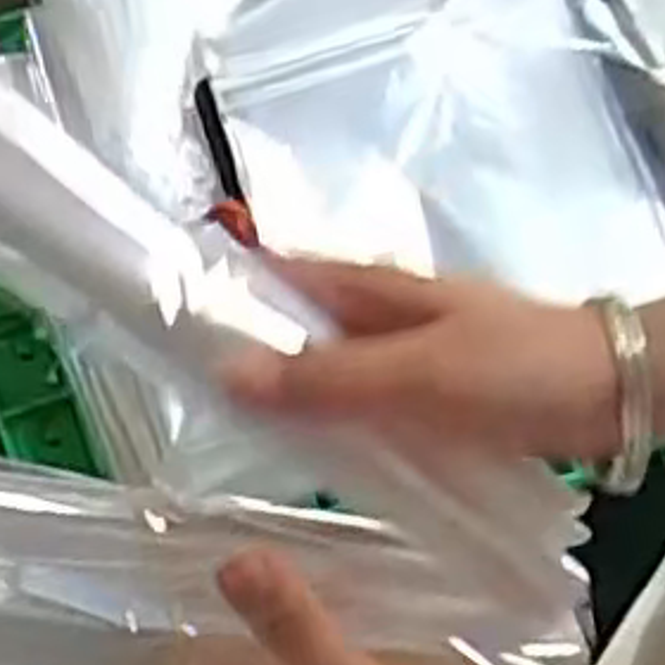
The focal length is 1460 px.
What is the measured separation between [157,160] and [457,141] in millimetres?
155

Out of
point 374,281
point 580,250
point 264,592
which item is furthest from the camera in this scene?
point 580,250

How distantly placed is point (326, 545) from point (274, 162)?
358mm

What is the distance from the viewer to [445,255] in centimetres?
76.6

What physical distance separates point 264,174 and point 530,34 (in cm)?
16.0

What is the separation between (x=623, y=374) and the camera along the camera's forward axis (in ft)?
1.361

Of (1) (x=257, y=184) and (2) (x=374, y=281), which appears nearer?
(2) (x=374, y=281)

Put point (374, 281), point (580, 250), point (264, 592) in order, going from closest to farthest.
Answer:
1. point (264, 592)
2. point (374, 281)
3. point (580, 250)

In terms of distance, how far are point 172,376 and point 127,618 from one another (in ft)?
0.235

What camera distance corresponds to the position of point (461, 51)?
77.6cm

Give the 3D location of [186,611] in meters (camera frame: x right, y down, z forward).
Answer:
(-0.042, 0.079, 0.410)

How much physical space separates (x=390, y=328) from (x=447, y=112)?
38.4 centimetres

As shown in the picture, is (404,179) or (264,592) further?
(404,179)

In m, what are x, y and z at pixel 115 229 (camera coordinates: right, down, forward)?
(-0.059, -0.028, 0.400)

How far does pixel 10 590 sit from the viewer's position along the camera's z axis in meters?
0.398

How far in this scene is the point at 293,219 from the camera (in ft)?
2.529

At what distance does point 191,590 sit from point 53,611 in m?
0.040

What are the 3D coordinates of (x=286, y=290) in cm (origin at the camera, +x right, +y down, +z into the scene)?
(-1.3, -1.1, 41.2)

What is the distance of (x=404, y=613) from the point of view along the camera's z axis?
0.440 metres

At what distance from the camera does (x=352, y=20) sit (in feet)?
2.611

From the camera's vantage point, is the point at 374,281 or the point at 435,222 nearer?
the point at 374,281

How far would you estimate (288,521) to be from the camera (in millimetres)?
448

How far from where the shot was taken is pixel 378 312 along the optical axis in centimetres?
41.1
